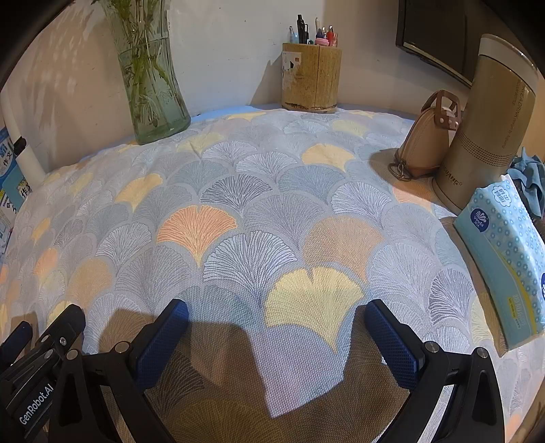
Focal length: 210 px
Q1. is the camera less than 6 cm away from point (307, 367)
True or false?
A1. false

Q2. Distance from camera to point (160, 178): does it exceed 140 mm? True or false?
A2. true

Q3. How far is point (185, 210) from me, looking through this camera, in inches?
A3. 5.9

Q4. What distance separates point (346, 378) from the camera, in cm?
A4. 8.4

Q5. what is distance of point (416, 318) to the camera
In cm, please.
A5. 9.9

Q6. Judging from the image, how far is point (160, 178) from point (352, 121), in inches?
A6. 10.2

